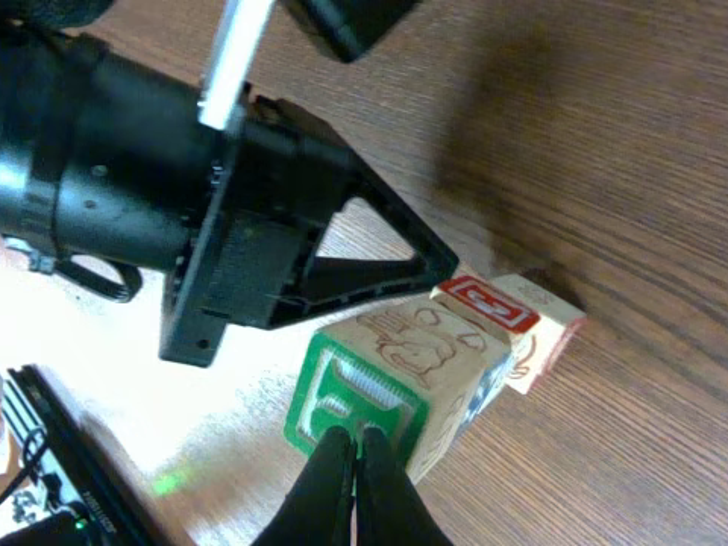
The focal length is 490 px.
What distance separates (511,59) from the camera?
0.647 ft

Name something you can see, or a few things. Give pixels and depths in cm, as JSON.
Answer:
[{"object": "green-marked block", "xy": [360, 398], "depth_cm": 9.9}, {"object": "red-topped block", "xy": [492, 304], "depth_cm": 15.2}]

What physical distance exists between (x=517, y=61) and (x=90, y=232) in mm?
167

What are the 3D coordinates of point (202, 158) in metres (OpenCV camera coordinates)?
(-0.042, -0.030, 0.126)

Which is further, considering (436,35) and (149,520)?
(149,520)

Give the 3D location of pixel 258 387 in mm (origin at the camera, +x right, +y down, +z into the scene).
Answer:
(-63, 68, 291)

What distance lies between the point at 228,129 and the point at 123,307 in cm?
29.3

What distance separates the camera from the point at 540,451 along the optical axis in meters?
0.20

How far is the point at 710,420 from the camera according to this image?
0.17m

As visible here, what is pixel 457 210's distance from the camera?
0.702 ft

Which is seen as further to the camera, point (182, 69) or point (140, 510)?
point (140, 510)

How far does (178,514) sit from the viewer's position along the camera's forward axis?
0.35 m

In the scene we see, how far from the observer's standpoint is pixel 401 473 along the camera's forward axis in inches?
2.87

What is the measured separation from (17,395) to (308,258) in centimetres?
45.2

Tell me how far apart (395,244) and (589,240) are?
8.4cm

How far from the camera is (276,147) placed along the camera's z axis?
0.11 m

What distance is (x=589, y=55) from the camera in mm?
182

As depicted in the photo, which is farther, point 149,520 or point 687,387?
point 149,520
